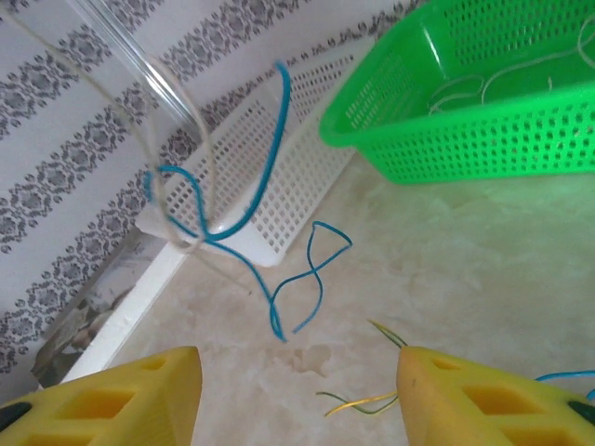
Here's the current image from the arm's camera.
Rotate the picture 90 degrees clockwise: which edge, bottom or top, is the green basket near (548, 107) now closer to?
Bottom
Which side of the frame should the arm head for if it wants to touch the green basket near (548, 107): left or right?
Right
